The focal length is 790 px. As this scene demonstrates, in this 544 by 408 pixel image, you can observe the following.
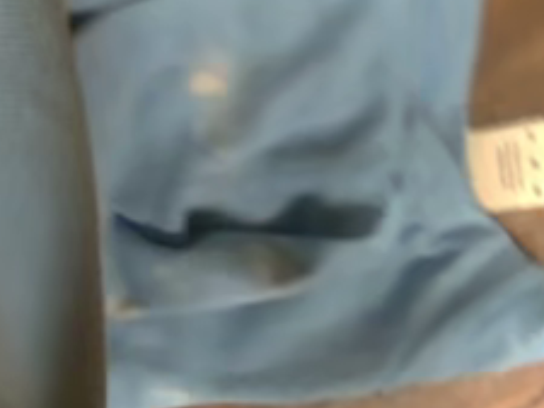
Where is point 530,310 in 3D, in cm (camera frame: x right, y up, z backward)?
(7.3, -3.1, -25.4)

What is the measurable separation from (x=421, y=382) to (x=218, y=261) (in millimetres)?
76

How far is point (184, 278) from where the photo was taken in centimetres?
26.3

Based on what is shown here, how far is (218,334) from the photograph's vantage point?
0.27m

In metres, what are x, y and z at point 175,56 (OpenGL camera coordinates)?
(-0.030, 0.046, -0.243)

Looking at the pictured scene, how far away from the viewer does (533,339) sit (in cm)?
25.3

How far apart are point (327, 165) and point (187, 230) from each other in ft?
0.16

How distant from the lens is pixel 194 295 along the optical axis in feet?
0.87

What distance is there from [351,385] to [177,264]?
0.07 metres

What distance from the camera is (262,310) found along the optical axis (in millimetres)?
265

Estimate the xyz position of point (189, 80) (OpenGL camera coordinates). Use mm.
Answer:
(-26, 38, -245)

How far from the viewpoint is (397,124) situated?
25.0cm

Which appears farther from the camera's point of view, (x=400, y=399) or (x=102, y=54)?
(x=400, y=399)

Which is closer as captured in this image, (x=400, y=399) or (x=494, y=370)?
(x=494, y=370)

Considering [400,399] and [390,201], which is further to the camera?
[400,399]

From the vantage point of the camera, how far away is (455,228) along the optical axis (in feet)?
0.83

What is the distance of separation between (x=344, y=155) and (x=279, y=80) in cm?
3.1

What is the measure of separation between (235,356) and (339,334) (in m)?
0.04

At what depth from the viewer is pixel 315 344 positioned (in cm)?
26.8

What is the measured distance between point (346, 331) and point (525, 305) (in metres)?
0.05

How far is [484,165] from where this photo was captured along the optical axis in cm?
25.6
